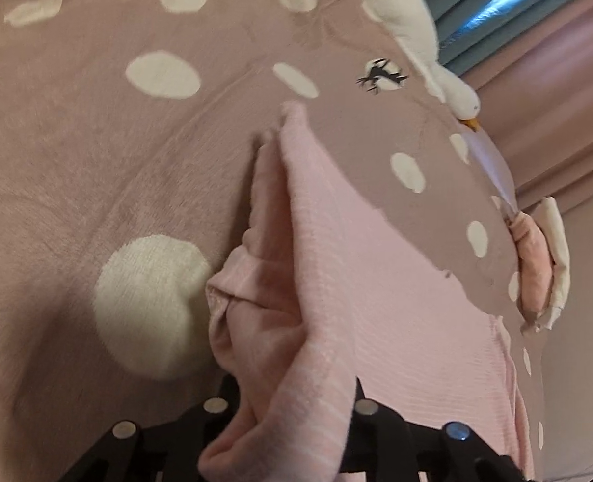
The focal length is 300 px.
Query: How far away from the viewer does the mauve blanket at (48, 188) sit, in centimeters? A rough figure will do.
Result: 12
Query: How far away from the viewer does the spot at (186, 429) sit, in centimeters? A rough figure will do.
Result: 6
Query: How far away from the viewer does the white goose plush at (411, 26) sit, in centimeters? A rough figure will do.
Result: 51
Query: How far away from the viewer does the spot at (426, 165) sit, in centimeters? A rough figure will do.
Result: 44
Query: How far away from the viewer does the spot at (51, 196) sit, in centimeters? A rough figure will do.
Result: 12
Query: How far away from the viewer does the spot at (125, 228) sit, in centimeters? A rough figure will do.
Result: 14
